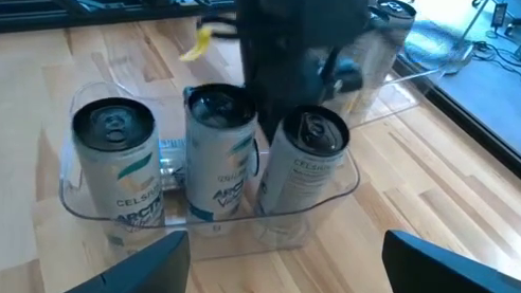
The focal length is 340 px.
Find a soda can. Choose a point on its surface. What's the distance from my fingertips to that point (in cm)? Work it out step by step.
Where the fingertips would meet: pixel (292, 243), depth ≈ 10.9 cm
Soda can: pixel (220, 106), depth ≈ 26.2 cm
Ahead = object depth − fingertip depth = 26.2 − 10.9 = 15.3 cm
Right of the fingertips ≈ -4.0 cm
Down from the fingertips ≈ -7.9 cm
Distance = √(ahead² + right² + down²) = √(15.3² + (-4.0)² + (-7.9)²) = 17.7 cm
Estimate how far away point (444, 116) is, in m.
0.589
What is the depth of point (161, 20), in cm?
64.0
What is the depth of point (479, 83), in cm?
243.3
